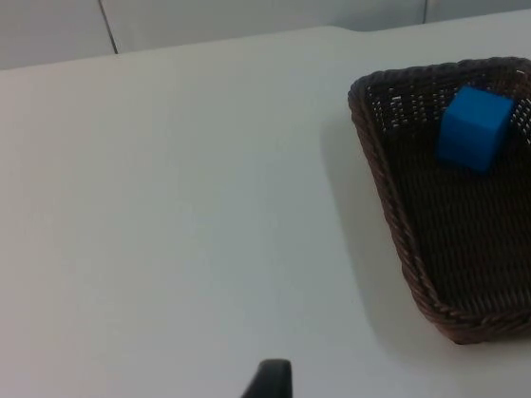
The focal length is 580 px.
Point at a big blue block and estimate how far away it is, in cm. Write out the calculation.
Pixel: (478, 114)
Endpoints: (462, 164), (484, 91)
Span in pixels = √((484 − 462)² + (164 − 91)²) = 76 px
Actual span ≈ 6.8 cm
Depth = focal length × actual span / span in pixels = 580 × 6.8 / 76 = 51.9 cm
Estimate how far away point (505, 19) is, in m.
0.752
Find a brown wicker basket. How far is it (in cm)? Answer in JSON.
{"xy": [503, 249], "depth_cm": 49.3}
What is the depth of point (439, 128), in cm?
59.4
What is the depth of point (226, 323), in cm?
46.4
